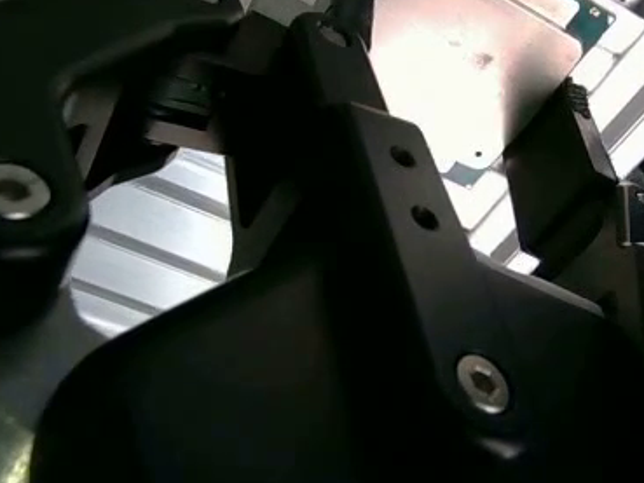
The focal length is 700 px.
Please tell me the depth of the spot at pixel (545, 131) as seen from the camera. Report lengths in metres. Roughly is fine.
0.15 m.

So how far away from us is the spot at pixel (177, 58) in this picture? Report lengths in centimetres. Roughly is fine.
10 cm.

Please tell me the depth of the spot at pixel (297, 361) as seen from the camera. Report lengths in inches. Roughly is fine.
3 in.

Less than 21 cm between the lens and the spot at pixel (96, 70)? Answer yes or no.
Yes.

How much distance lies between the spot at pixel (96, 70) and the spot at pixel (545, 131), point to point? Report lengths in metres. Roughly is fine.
0.10 m.

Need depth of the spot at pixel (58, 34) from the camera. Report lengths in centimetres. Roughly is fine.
9 cm.

